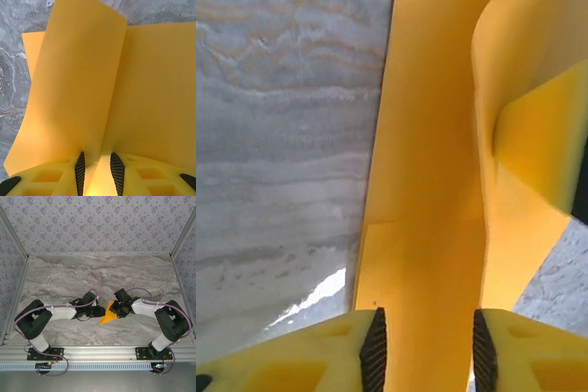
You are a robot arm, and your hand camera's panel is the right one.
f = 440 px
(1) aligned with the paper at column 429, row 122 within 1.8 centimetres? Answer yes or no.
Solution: no
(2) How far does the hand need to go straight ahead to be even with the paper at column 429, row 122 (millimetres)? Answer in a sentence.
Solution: Along the tool axis, the paper at column 429, row 122 sits beyond the tool tip by 48 millimetres.
